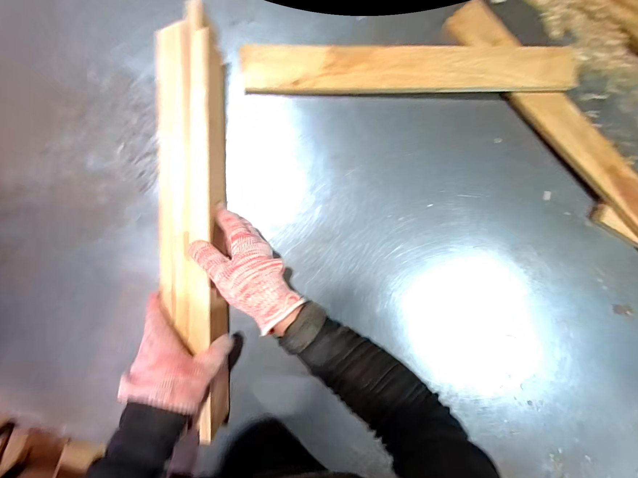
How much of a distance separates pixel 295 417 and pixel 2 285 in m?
0.434

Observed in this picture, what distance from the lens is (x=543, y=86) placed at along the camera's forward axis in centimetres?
43.2

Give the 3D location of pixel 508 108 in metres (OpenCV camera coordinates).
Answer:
(0.300, -0.207, 0.445)

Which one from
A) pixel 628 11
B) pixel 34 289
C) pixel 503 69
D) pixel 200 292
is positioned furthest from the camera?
pixel 628 11

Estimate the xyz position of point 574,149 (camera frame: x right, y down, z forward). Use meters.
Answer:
(0.406, -0.143, 0.446)

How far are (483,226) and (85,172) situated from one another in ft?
1.931

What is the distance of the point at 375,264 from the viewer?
17.24 inches

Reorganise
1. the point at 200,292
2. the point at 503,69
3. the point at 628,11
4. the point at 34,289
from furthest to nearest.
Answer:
the point at 628,11 > the point at 503,69 > the point at 34,289 > the point at 200,292

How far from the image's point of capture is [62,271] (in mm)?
378

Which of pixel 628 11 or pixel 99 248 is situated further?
pixel 628 11

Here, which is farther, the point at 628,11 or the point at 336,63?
the point at 628,11

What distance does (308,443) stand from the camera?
42.1 centimetres

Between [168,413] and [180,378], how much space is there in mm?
33

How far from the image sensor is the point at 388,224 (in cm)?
43.7

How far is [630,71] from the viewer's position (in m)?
0.481

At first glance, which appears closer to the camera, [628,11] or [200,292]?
[200,292]

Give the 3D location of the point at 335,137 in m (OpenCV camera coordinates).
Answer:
(0.025, -0.153, 0.424)

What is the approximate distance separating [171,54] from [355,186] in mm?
284

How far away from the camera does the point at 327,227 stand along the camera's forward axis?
0.425 metres

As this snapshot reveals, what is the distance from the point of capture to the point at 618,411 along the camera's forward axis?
500mm

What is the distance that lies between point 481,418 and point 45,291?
684 mm

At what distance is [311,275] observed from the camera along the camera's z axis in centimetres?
42.2

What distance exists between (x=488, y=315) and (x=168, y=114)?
55.7cm
